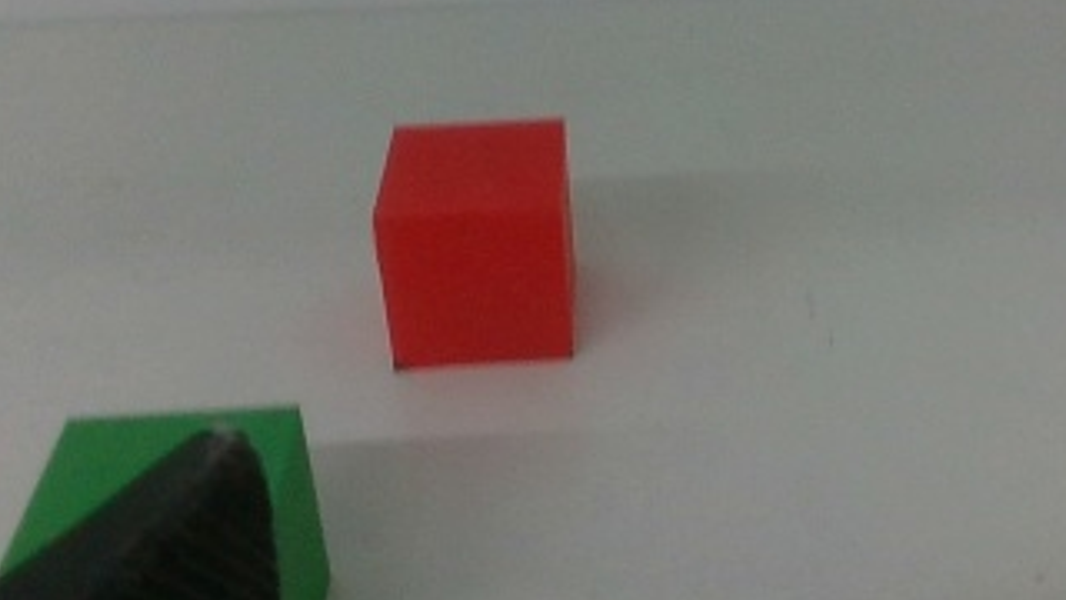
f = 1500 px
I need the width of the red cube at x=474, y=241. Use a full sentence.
The real width of the red cube at x=474, y=241 is roughly 5.1 cm.

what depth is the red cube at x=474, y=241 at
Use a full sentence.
Seen from the camera, the red cube at x=474, y=241 lies at a depth of 39.2 cm.

